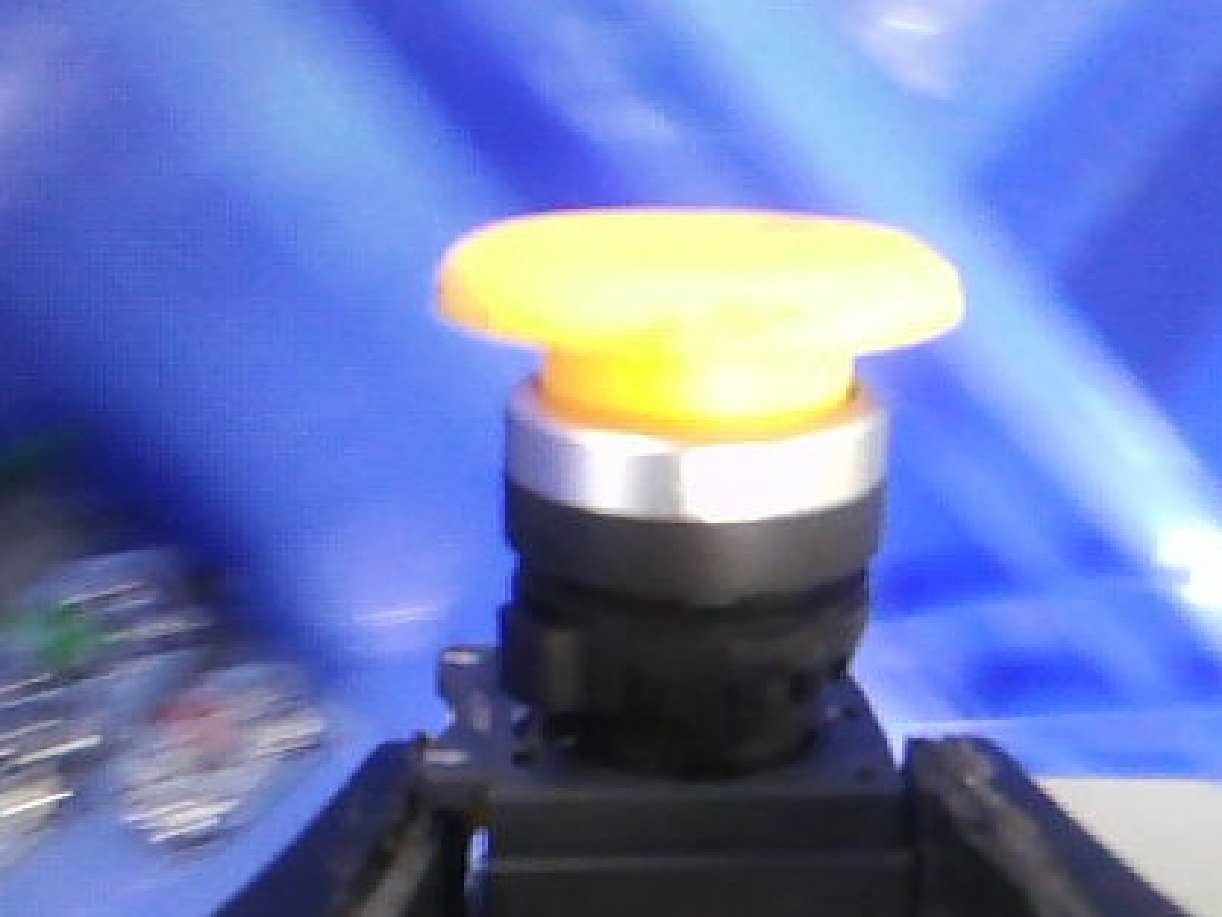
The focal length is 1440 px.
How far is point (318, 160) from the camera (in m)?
0.19
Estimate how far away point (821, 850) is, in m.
0.10
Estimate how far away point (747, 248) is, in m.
0.10
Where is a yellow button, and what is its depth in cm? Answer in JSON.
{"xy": [677, 318], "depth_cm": 9.1}
